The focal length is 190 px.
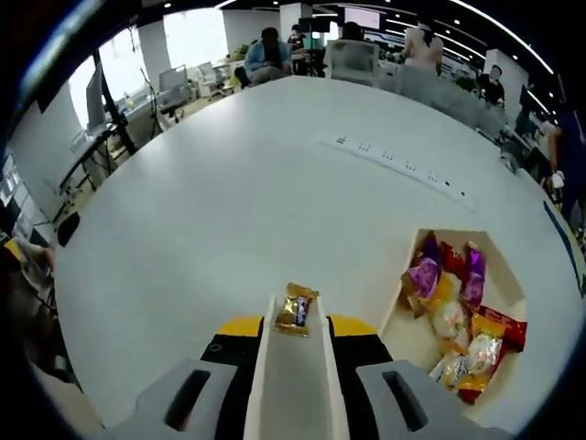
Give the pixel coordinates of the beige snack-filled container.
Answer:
(499, 294)

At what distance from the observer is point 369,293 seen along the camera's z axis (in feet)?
0.509

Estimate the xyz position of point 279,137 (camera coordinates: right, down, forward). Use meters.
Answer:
(-0.030, -0.160, 0.320)

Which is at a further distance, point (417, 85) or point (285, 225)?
point (417, 85)

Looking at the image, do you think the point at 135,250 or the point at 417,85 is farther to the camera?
the point at 417,85

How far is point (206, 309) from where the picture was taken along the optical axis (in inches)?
5.91

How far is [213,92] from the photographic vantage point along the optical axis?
10.194 ft

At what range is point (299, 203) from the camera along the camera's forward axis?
0.221 meters

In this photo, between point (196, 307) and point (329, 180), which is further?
point (329, 180)

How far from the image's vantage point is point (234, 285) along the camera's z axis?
0.164 m

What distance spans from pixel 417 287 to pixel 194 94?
489.7 cm

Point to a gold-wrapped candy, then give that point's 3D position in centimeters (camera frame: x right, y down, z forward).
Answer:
(294, 309), at (-0.2, 6.5, 14.4)

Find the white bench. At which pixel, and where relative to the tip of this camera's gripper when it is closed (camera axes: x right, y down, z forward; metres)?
(238, 202), offset (-0.081, -0.085, 0.098)

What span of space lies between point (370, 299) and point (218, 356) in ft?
0.437

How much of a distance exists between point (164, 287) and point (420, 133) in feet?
1.803

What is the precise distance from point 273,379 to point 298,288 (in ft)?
0.266

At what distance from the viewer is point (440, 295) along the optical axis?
0.127 metres

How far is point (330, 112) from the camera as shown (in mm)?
397

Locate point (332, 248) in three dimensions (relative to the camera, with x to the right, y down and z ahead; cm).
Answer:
(3.5, 2.1, 18.4)

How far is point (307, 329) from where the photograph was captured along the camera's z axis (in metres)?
0.138
